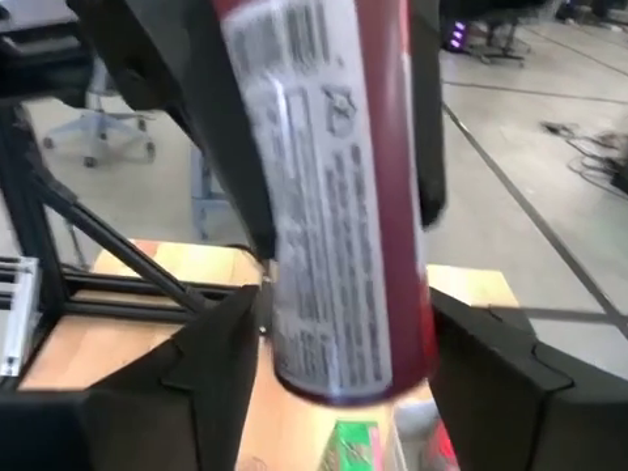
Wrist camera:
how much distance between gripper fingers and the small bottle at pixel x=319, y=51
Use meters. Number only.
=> 0.065
